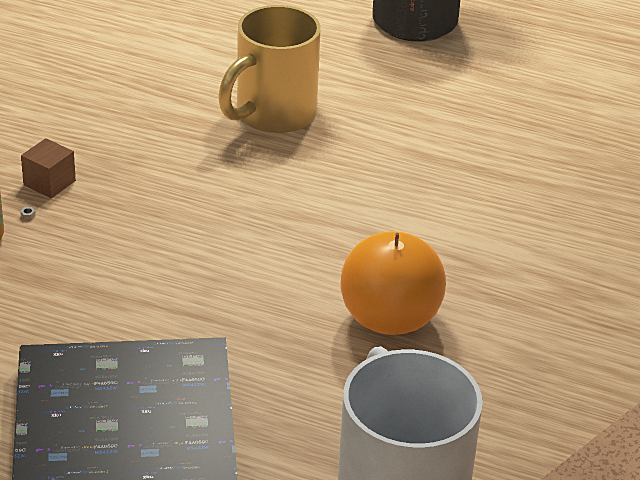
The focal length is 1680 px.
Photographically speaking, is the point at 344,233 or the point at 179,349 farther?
the point at 344,233

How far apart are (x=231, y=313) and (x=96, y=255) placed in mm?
118

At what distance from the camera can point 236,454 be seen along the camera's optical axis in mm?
1089

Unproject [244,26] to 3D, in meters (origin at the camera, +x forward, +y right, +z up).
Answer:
(1.357, -0.061, 0.172)

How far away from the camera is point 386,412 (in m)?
1.040

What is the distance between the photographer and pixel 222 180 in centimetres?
131.7

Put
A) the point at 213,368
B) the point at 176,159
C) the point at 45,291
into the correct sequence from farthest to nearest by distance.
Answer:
the point at 176,159
the point at 45,291
the point at 213,368

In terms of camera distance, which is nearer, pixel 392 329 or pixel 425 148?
pixel 392 329

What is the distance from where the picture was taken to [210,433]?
42.40 inches

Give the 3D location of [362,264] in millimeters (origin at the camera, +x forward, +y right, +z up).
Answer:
(1151, 29, -17)

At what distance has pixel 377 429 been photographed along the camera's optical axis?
1047mm

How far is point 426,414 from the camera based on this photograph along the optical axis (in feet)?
3.411

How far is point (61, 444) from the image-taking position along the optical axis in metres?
1.065

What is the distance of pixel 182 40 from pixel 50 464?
1.734 feet

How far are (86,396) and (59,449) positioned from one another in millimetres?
50

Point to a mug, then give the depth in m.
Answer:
(274,72), 1.333 m

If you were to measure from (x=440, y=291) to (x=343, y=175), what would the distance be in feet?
0.659

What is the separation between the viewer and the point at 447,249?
126.1 centimetres
